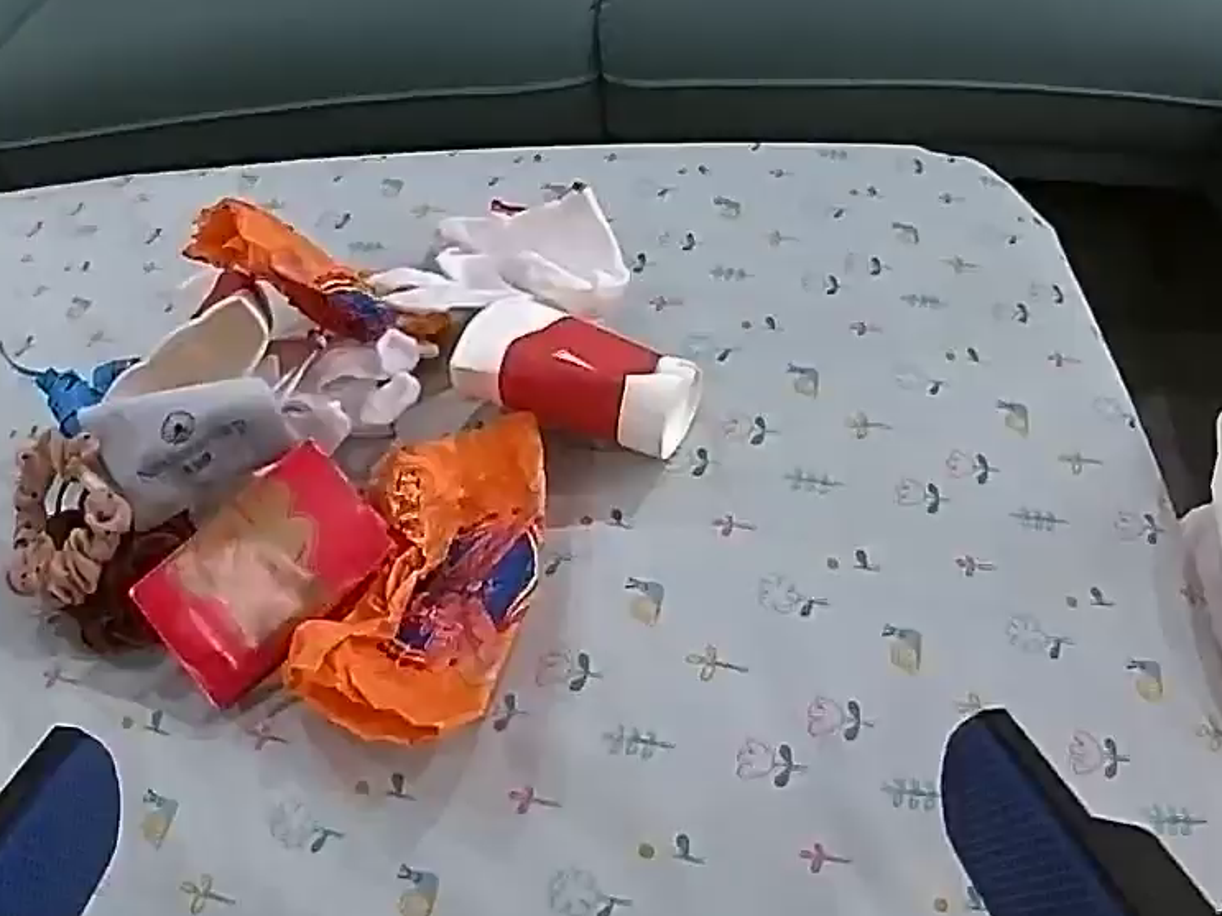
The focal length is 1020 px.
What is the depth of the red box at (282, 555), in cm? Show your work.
Actual size ≈ 9.0 cm
Edge pixels: (171, 655), (356, 489)
Size in pixels = sqrt((356 - 171)^2 + (655 - 489)^2) = 249 px
Distance = focal length * actual size / size in pixels = 1020 * 9.0 / 249 = 36.9 cm
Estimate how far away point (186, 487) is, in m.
0.373
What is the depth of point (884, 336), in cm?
44.8
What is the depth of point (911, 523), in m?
0.374
